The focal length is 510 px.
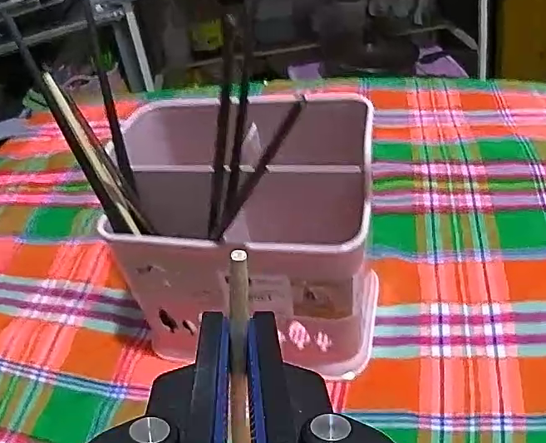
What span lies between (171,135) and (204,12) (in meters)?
1.39

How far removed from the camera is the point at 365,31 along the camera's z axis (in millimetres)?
1570

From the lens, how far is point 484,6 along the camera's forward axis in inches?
52.18

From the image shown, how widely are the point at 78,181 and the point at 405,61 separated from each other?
1.21 m

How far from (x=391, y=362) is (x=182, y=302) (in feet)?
0.44

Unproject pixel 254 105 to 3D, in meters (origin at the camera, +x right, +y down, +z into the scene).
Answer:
(-0.011, -0.070, 0.306)

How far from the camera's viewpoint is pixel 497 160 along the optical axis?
43.2 centimetres

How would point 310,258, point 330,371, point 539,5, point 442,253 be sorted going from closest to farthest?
point 310,258
point 330,371
point 442,253
point 539,5

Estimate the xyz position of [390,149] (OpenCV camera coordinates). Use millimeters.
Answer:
(111, -67, 472)

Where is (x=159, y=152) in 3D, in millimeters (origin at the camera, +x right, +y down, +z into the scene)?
(-74, -45, 327)

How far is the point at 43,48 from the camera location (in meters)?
1.34

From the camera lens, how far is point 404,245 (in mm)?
381

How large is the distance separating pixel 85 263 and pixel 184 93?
34.6 centimetres

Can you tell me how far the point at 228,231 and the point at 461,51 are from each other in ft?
4.85

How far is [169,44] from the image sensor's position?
5.222 ft

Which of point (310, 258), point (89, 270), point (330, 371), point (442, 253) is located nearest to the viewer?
point (310, 258)

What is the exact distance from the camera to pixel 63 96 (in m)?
0.25

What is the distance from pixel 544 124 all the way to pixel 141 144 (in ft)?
1.38

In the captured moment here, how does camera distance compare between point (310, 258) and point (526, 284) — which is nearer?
point (310, 258)

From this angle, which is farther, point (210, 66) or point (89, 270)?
point (210, 66)

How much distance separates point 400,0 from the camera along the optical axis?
1581 mm

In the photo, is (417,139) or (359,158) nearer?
(359,158)

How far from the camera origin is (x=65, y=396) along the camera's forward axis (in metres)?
0.31
